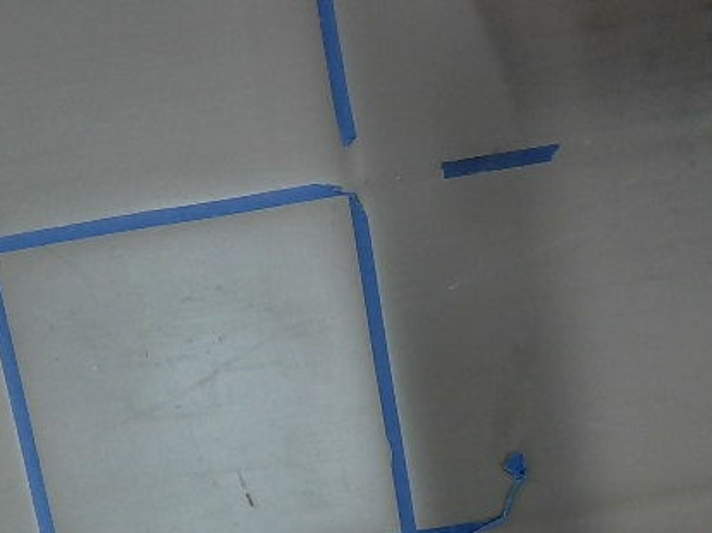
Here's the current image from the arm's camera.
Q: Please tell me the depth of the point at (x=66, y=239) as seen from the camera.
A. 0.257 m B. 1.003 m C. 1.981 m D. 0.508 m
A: D.
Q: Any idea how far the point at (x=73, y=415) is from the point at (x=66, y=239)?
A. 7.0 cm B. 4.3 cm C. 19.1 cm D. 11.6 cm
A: D.
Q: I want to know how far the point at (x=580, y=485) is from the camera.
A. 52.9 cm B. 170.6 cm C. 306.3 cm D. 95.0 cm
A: A.
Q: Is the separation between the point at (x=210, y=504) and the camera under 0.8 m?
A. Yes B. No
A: A.
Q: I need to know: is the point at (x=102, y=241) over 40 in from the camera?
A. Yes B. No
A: B.
